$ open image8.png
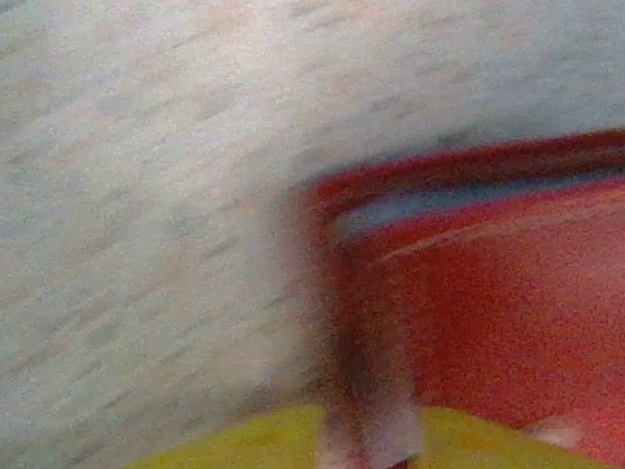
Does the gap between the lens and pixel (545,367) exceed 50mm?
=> Yes.
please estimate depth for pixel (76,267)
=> The camera is 82mm from pixel (76,267).
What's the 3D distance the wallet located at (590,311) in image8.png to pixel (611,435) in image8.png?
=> Close to 25mm.
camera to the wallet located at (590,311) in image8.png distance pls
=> Looks like 90mm.
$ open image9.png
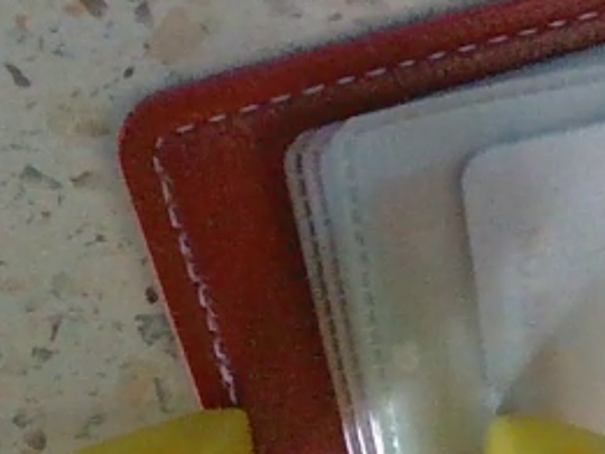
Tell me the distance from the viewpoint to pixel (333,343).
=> Somewhere near 89mm.
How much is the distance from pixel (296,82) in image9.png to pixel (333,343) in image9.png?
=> About 25mm, straight-line.
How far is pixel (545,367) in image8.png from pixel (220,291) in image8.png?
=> That's roughly 52mm.
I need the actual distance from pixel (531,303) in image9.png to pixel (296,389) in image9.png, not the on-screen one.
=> Looks like 25mm.
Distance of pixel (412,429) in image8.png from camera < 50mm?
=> No.
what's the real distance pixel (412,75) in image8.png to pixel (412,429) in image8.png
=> 58mm
